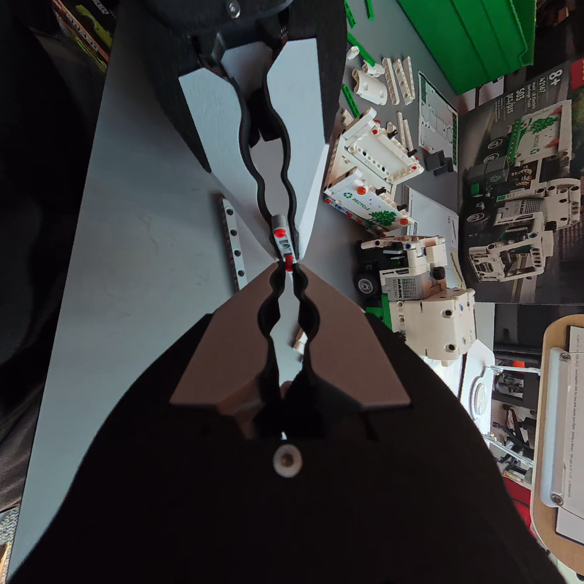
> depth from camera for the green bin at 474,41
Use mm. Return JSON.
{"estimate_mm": 371}
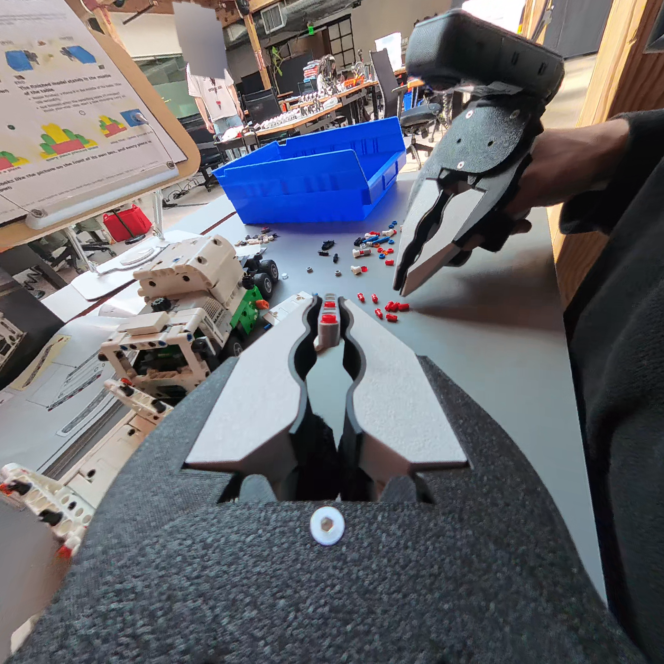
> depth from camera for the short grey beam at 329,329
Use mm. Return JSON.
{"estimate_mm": 105}
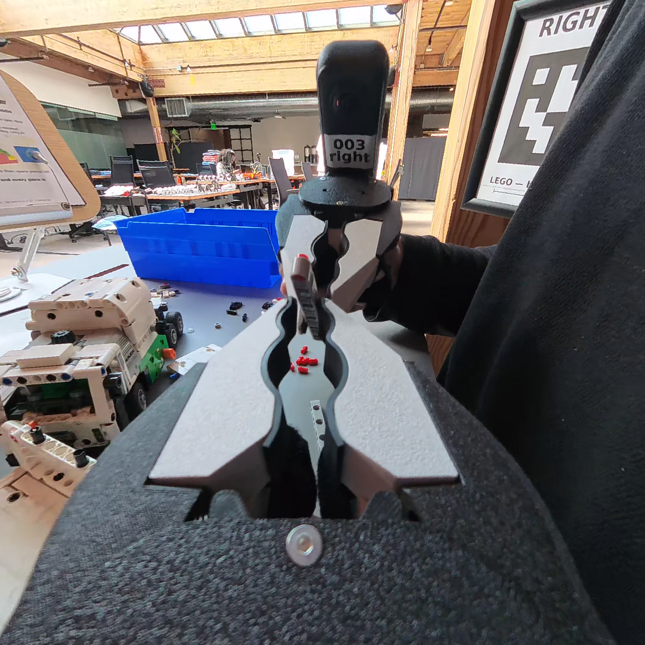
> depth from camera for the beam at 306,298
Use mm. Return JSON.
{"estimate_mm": 134}
